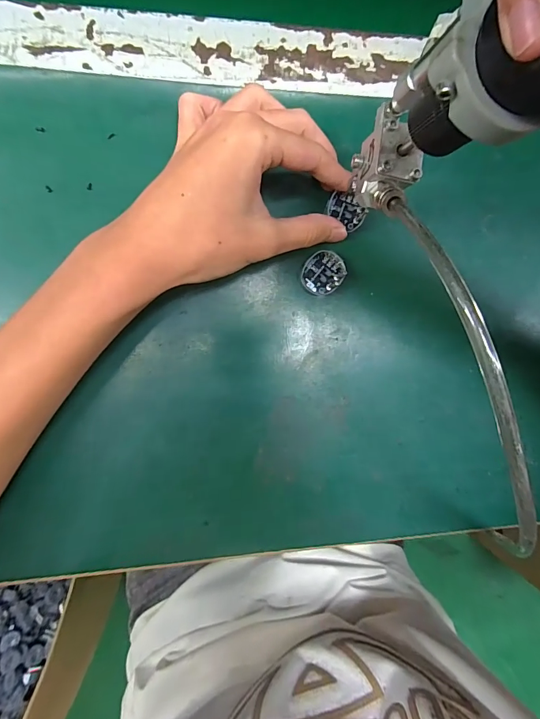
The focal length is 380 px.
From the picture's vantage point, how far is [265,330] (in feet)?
0.786

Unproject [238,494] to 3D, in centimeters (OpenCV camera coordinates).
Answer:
(-1.8, 7.8, 24.5)

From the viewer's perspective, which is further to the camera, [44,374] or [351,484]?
[351,484]

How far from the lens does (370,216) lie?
0.762 feet

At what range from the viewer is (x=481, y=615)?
3.697 ft

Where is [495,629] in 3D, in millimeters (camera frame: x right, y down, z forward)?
(597, 697, 1107)

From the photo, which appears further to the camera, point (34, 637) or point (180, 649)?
point (34, 637)

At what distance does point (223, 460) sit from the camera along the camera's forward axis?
0.241 metres

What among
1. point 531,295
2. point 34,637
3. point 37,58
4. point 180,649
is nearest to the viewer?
point 37,58

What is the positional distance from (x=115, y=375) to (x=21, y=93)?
0.175 meters

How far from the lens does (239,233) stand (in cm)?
18.4

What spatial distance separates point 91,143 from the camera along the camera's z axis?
8.61 inches

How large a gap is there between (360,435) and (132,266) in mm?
169

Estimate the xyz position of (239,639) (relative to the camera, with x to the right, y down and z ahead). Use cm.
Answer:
(-2.6, 24.3, 38.3)

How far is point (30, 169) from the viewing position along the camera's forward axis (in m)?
0.216

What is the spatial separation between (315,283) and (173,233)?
0.315ft

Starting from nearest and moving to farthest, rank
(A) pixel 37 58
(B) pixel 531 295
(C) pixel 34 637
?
(A) pixel 37 58, (B) pixel 531 295, (C) pixel 34 637

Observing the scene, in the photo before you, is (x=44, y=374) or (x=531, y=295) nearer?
(x=44, y=374)

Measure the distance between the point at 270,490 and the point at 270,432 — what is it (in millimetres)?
34

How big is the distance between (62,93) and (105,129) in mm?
30

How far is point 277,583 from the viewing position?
1.283 ft

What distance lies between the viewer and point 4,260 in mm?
221

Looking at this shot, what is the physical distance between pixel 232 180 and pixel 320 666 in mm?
329
